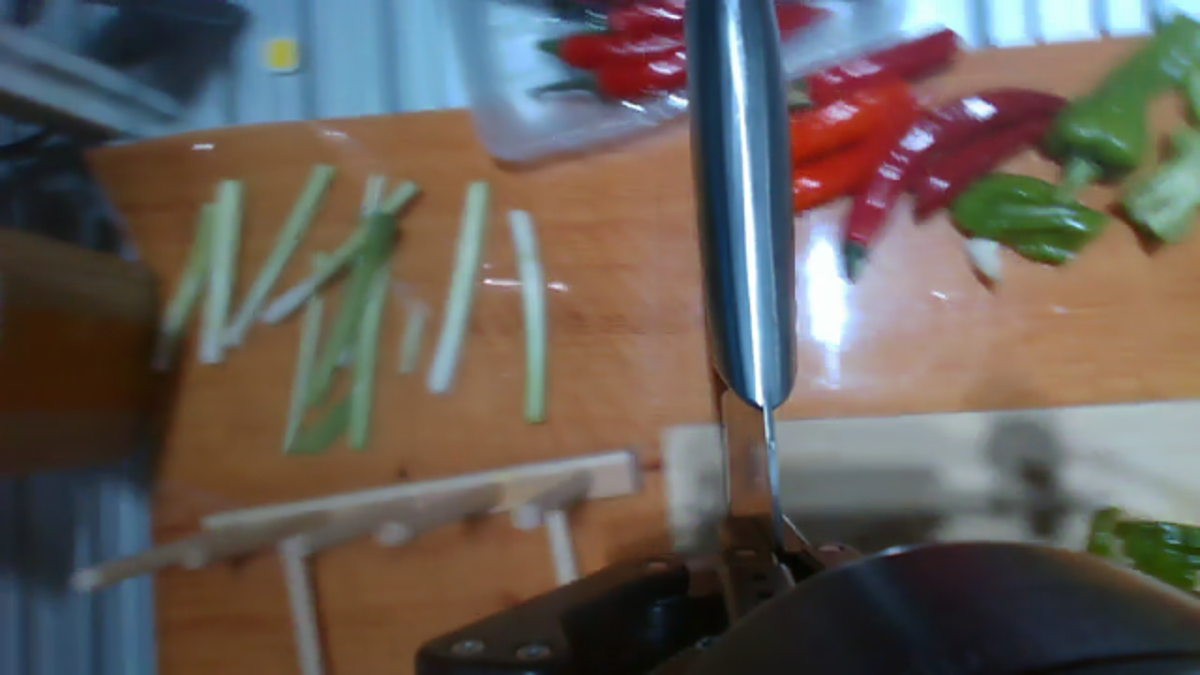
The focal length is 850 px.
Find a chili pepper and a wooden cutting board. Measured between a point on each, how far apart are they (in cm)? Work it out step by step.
Chili pepper: at (1009, 212), depth ~ 34.9 cm
Wooden cutting board: at (919, 344), depth ~ 36.7 cm
Gap in the image plane ~ 6.2 cm
Depth gap = 36.7 - 34.9 = 1.8 cm
Straight-line distance = sqrt(gap in the image plane**2 + depth gap**2) = sqrt(6.2**2 + 1.8**2) = 6.5 cm
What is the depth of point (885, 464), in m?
0.351
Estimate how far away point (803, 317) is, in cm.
37.7
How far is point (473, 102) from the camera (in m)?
0.399
